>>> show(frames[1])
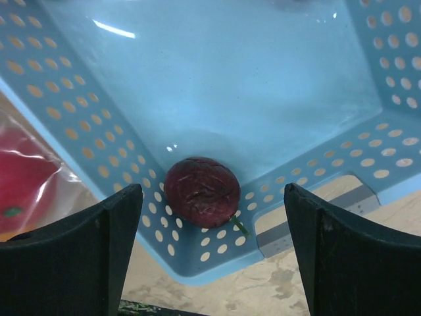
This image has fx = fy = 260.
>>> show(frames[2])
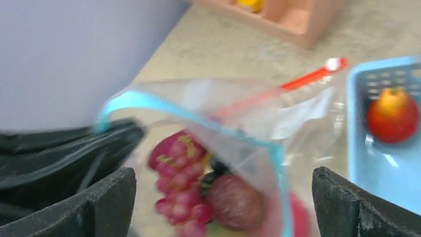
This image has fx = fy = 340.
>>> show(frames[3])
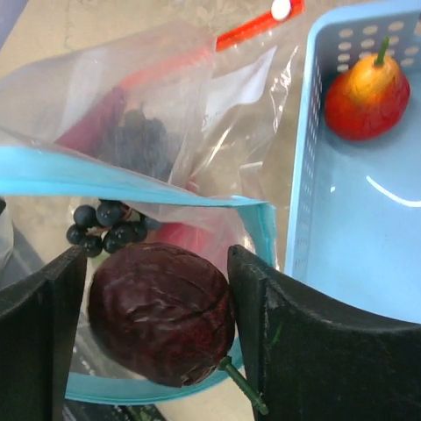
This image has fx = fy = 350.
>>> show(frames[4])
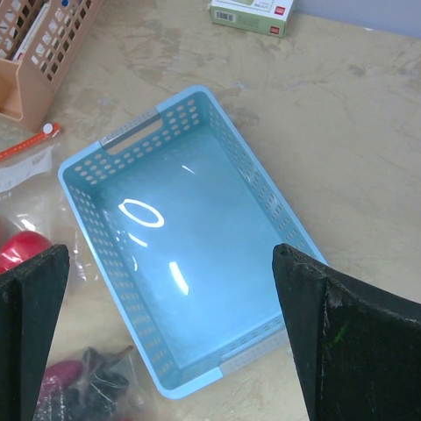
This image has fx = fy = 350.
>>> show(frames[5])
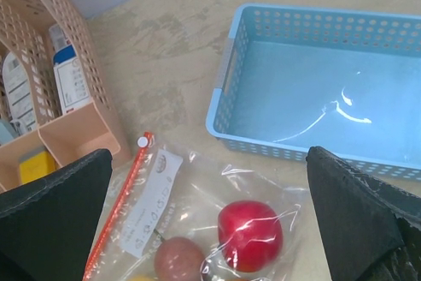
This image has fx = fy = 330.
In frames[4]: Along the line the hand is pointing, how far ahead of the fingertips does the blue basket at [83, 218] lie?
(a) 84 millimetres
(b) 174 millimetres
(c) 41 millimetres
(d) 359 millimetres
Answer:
b
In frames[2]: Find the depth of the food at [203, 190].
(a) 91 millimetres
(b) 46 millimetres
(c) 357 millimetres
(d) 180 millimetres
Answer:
c
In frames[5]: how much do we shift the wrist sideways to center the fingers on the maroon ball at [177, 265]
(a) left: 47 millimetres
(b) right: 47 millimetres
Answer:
a
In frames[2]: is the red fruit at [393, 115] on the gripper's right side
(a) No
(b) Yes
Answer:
b
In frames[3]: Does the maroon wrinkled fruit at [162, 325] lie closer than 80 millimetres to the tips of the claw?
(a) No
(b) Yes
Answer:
b
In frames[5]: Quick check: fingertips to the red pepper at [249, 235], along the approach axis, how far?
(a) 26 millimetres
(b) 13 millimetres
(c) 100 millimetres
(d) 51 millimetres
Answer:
d
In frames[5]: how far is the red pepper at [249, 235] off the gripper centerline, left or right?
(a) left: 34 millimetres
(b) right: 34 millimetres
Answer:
b
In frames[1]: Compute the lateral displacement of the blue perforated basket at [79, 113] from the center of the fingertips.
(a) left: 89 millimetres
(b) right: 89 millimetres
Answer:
a
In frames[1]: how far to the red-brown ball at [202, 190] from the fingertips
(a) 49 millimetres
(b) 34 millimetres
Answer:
b
